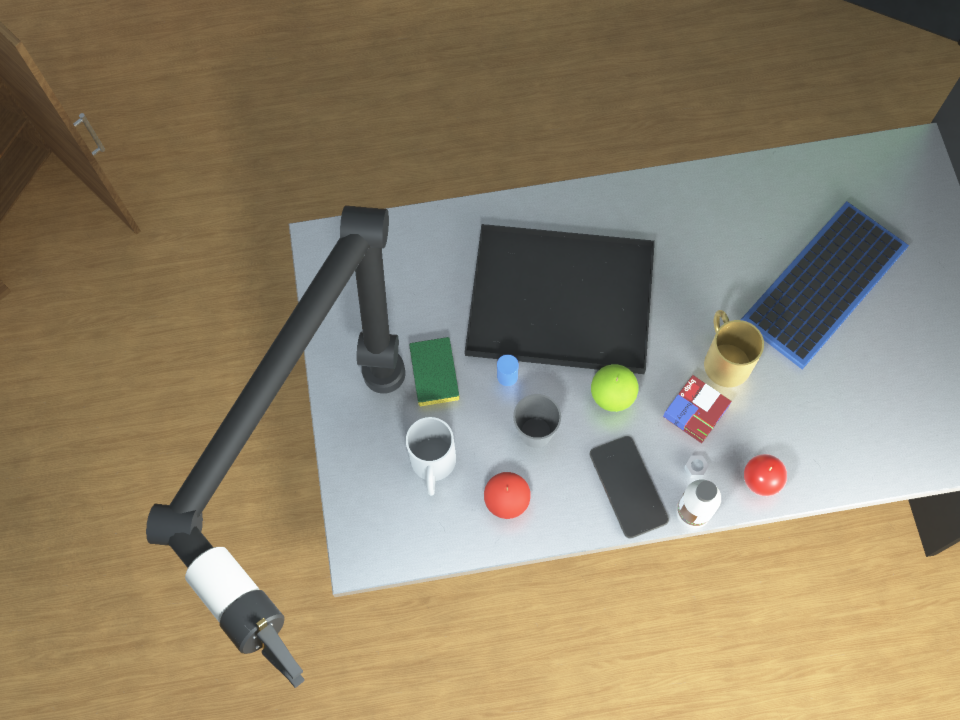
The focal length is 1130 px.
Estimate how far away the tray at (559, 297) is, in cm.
191.5
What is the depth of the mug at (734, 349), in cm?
181.1
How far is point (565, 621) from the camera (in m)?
2.365
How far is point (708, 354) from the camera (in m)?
1.841
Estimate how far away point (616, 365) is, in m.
1.822
